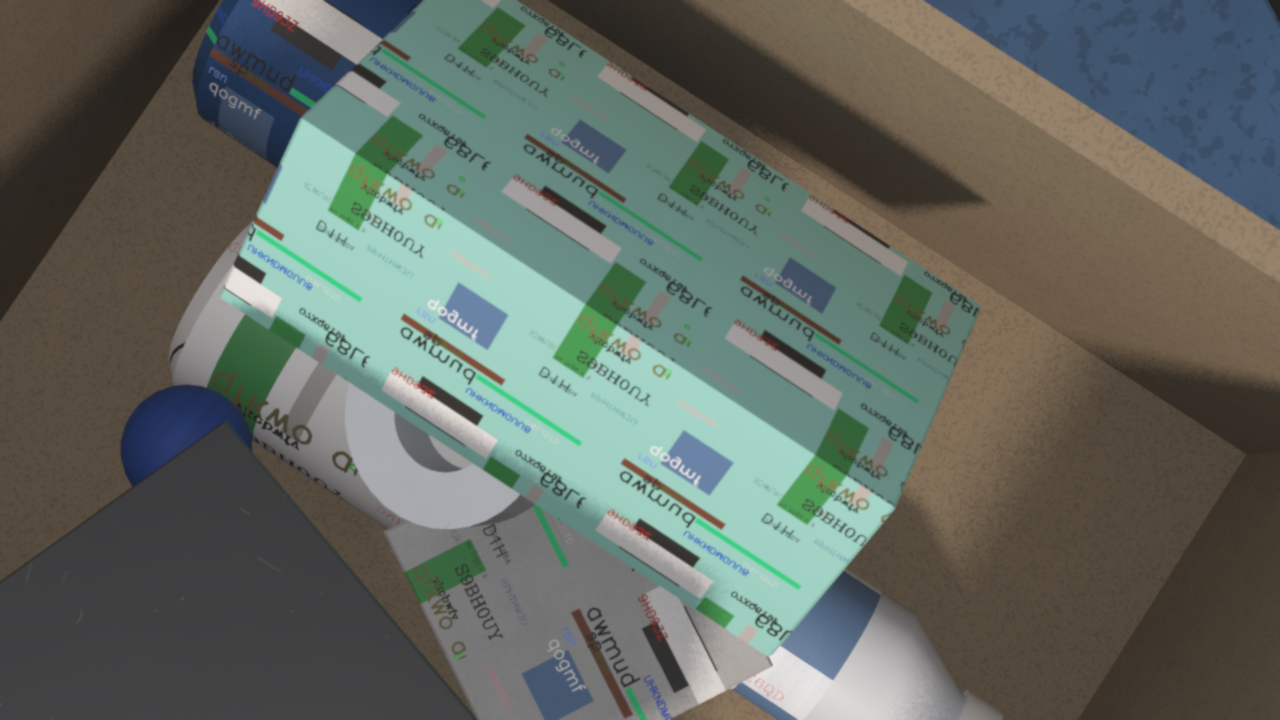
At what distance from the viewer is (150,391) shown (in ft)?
2.400

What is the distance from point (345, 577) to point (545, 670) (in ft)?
0.440

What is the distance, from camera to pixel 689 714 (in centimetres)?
72.4

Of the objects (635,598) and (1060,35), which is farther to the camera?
(1060,35)

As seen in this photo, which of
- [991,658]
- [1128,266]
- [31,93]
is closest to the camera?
[1128,266]

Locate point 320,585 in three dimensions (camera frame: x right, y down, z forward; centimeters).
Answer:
(-7.4, 5.3, 50.2)

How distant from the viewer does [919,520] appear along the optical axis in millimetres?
730

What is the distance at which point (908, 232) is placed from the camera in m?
0.733

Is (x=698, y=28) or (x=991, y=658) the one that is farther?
(x=991, y=658)

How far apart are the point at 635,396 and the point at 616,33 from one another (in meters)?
0.231

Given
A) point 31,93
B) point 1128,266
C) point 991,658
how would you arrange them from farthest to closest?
point 991,658
point 31,93
point 1128,266

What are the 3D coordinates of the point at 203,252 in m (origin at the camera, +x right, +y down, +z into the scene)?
(-0.149, -0.037, 0.735)

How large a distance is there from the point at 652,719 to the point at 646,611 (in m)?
0.031

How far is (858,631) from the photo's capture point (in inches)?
26.61

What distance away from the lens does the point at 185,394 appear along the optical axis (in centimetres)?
65.4

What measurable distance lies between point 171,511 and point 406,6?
0.720 ft

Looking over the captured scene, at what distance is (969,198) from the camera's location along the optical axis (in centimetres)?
63.3

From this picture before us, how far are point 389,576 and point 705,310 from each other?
0.235 m

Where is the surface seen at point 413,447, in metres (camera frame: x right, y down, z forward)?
(-0.065, 0.025, 0.614)

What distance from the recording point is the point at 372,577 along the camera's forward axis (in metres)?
0.727

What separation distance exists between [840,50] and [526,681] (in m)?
0.203

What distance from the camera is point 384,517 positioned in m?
0.677
